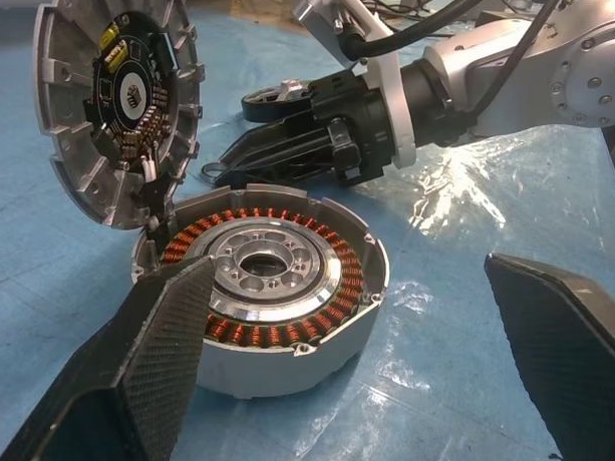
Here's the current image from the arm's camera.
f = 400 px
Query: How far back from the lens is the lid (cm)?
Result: 12.3
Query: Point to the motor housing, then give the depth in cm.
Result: (261, 295), 13.1 cm
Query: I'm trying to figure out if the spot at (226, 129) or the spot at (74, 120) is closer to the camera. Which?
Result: spot at (74, 120)
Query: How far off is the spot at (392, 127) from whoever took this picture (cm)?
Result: 20.6
